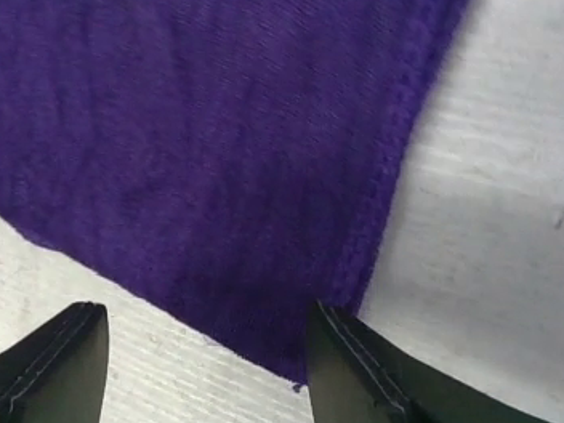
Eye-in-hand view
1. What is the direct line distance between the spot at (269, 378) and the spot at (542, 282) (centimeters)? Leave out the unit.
8.5
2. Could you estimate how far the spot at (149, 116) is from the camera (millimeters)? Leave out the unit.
175
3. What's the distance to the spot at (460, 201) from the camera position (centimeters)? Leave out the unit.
15.8
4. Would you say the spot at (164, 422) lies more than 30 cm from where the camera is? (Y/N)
N
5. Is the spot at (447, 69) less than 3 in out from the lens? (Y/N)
N
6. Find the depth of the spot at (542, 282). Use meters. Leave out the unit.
0.157
